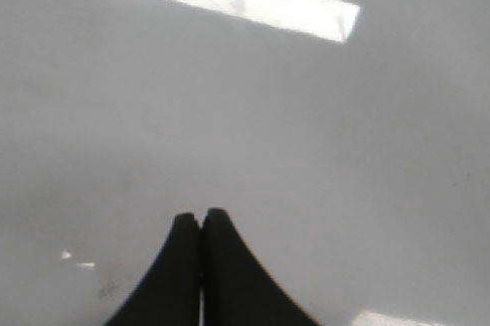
> distance gripper fingertips→the whiteboard @ (x=178, y=117)?
1. 5.5 cm
2. 8.1 cm
3. 3.8 cm
2
